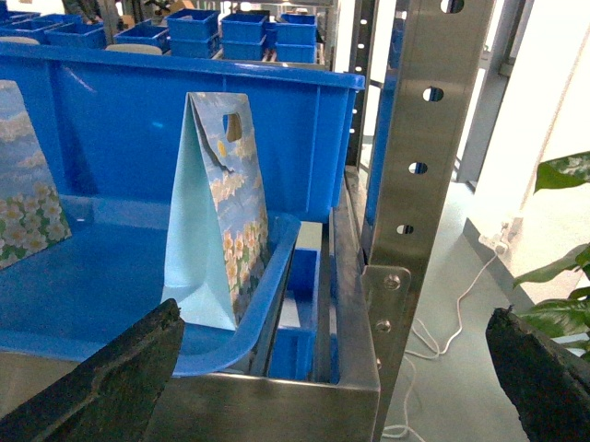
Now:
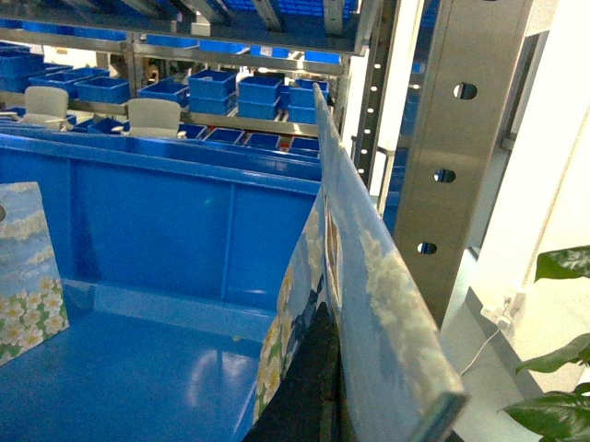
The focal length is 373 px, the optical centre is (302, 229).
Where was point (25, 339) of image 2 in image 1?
[29, 242]
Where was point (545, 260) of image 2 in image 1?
[545, 168]
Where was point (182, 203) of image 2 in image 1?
[172, 105]
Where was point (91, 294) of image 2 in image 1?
[90, 208]
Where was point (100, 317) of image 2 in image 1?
[102, 227]
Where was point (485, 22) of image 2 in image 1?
out of view
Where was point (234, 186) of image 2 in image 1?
[225, 81]
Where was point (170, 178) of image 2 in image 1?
[156, 77]
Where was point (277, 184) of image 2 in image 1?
[270, 75]
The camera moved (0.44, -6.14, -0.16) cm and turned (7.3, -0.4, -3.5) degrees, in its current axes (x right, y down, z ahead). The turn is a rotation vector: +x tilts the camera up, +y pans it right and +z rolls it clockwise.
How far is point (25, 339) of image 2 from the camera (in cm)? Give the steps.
In image 1: (29, 242)
Lens distortion: small
Corrected for the turn = (29, 242) rotated by (-7.3, 0.4, 3.5) degrees = (29, 273)
Disparity in y = 273 − 339 = -66 px
Pixels from centre = 273 − 229 = 44 px
Depth = (focal length × move down − pixels from centre × move ahead) / disparity = (373 × (-6.14) − 44 × (-0.16)) / (-66) = (-2290.22 − (-7.04)) / (-66) = -2283.18 / (-66) = 34.6 cm
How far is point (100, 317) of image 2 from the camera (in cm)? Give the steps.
In image 1: (102, 227)
Lens distortion: small
Corrected for the turn = (102, 227) rotated by (-7.3, 0.4, 3.5) degrees = (103, 262)
Disparity in y = 262 − 317 = -55 px
Pixels from centre = 262 − 229 = 33 px
Depth = (focal length × move down − pixels from centre × move ahead) / disparity = (373 × (-6.14) − 33 × (-0.16)) / (-55) = (-2290.22 − (-5.28)) / (-55) = -2284.94 / (-55) = 41.5 cm
